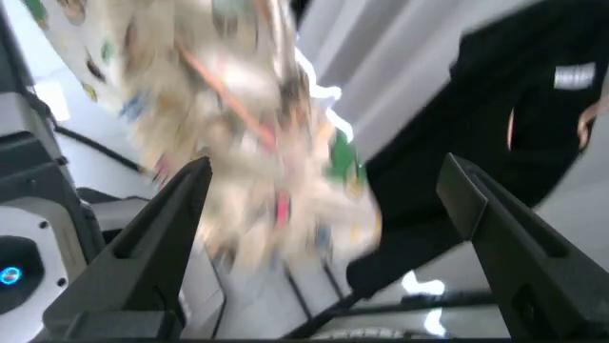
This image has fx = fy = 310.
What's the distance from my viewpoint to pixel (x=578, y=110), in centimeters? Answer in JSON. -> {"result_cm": 30.7}
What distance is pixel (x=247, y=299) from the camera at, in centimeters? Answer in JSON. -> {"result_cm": 102.8}
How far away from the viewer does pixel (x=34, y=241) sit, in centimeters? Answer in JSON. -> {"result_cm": 29.9}
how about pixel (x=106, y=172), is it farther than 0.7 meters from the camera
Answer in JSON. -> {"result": true}
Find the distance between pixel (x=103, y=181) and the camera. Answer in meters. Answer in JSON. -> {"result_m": 1.015}
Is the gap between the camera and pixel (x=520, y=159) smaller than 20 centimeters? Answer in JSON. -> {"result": false}
